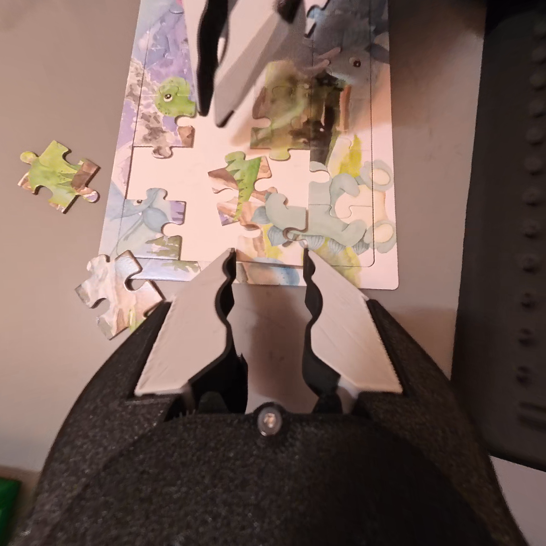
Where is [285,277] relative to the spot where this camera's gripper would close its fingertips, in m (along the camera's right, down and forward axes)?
(0.009, 0.018, 0.008)

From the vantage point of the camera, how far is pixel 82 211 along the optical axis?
0.572 feet

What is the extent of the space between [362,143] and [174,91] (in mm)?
158

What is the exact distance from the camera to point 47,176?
0.587ft

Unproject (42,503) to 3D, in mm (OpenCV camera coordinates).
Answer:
(-43, 43, 43)

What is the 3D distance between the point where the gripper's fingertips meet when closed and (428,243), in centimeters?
10.9

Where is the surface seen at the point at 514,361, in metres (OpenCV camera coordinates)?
(0.137, 0.050, 0.130)

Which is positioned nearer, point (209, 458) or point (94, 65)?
point (209, 458)

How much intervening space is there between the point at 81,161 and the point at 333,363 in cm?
23.3

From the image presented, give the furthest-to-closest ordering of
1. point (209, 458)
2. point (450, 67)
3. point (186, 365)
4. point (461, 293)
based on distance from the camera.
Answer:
1. point (450, 67)
2. point (461, 293)
3. point (186, 365)
4. point (209, 458)

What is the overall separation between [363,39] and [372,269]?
193 millimetres

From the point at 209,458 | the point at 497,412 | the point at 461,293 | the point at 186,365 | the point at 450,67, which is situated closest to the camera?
the point at 209,458

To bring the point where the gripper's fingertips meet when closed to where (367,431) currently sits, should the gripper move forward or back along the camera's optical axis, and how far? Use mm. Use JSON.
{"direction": "back", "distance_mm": 103}

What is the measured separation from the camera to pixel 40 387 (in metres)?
0.154

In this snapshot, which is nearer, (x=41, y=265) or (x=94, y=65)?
(x=41, y=265)

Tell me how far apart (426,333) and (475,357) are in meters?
0.027

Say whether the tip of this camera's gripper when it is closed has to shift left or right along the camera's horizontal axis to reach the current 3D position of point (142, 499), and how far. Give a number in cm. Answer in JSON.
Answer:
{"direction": "left", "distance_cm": 2.3}

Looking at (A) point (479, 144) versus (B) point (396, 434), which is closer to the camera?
(B) point (396, 434)

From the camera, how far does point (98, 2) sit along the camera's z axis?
0.205m

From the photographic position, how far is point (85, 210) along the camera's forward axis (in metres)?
0.174

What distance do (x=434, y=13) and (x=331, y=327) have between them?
11.19 inches

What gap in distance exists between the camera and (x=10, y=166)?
0.182 m

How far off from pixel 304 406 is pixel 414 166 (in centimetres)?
18.7

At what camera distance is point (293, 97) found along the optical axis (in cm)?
18.3

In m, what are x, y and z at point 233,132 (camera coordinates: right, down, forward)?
(-0.031, -0.111, 0.180)

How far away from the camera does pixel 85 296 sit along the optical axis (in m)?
0.163

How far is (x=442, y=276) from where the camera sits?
0.514 ft
